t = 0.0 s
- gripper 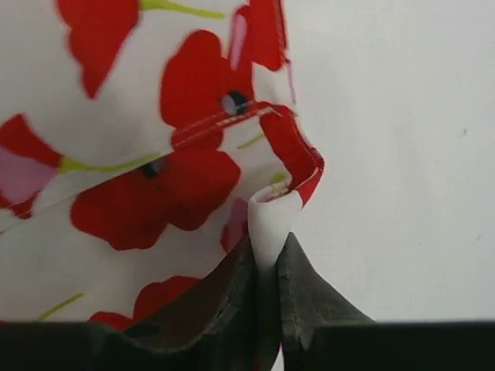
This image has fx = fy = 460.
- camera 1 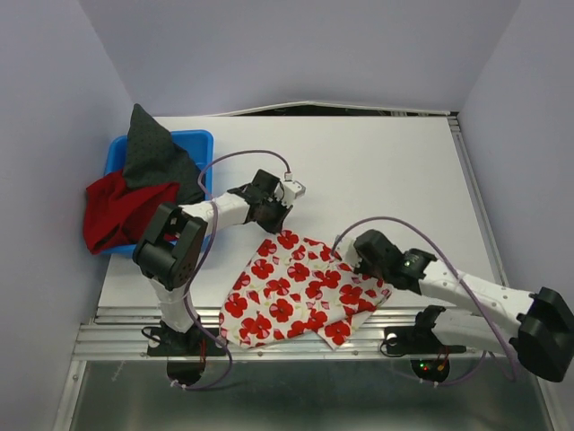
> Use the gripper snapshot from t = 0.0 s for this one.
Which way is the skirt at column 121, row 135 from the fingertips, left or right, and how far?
Left by 46 mm
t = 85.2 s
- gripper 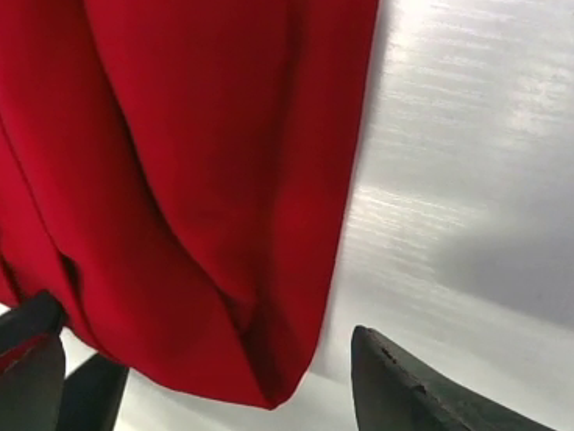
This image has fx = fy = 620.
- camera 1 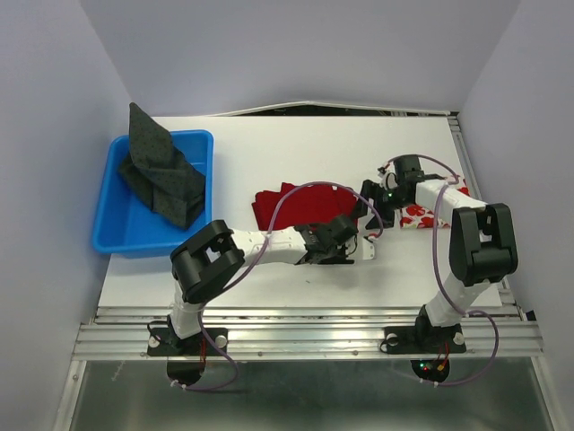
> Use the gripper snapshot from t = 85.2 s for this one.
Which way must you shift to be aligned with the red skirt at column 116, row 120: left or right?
Left
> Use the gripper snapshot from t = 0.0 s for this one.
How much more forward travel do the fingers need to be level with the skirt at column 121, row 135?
23 mm
